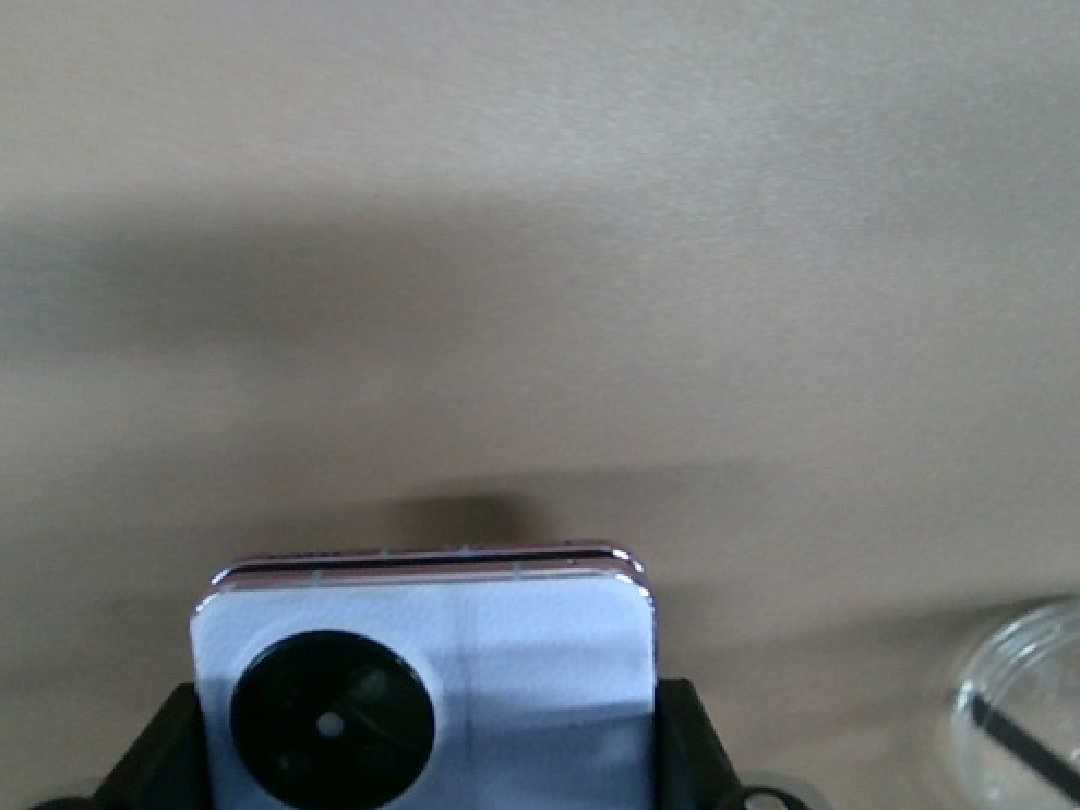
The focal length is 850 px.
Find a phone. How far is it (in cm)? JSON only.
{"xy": [430, 717], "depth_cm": 12.8}
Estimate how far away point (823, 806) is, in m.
0.193
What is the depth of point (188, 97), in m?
0.158
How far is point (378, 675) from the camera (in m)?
0.127
